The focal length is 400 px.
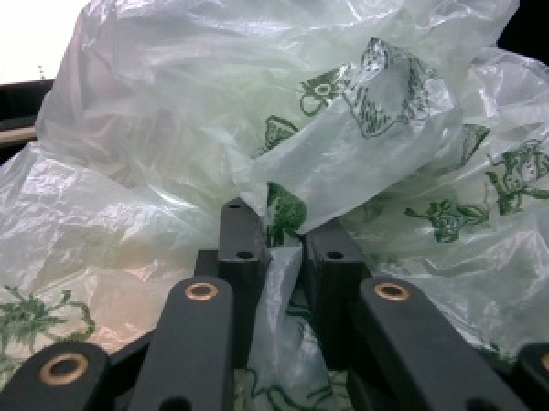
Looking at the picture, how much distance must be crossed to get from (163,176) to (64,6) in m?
1.650

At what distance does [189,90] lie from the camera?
0.158m

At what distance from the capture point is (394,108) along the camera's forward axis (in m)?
0.116

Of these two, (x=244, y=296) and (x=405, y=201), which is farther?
(x=405, y=201)

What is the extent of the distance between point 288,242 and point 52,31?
1.699 m

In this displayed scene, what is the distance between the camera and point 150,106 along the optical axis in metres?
0.160

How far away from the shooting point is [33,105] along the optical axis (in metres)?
1.449

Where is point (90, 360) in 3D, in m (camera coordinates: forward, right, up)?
(0.058, -0.028, -0.024)

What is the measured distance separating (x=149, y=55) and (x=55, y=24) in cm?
160.3

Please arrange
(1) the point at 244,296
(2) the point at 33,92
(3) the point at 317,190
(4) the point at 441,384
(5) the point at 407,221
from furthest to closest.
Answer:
(2) the point at 33,92 → (5) the point at 407,221 → (3) the point at 317,190 → (1) the point at 244,296 → (4) the point at 441,384

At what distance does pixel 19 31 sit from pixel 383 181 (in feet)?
5.570

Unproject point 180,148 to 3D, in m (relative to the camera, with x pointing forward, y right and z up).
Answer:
(0.152, -0.037, 0.022)

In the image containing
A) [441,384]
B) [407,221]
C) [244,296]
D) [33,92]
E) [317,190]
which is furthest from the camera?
[33,92]

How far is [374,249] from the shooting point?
13.3 cm

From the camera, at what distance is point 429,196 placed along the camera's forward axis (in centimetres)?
14.2

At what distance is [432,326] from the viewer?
0.226 feet

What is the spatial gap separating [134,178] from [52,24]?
162.5cm

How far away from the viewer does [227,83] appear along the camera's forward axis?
0.154m

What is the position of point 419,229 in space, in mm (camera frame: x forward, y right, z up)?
(138, 48, -8)

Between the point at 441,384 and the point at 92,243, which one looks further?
the point at 92,243

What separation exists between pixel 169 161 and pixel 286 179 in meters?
0.064

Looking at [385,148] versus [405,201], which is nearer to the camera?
[385,148]

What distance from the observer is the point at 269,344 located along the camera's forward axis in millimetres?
85
